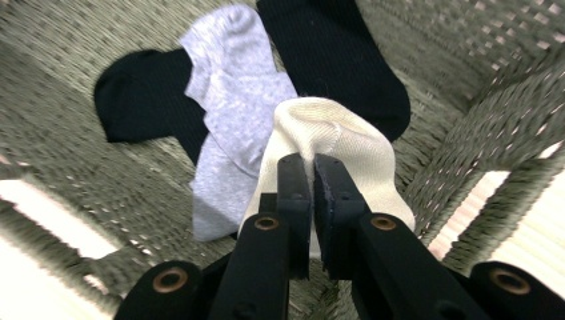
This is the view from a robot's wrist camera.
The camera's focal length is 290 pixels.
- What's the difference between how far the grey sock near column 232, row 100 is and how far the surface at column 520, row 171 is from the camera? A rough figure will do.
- Approx. 9cm
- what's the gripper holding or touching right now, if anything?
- its black fingers are at a cream-coloured sock.
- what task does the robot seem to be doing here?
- it seems to be picking up or putting down a sock in a woven basket.
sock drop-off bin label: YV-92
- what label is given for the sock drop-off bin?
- bin label YV-92
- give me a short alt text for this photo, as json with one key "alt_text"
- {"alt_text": "a black gripper over cream, grey and black socks in a woven basket"}
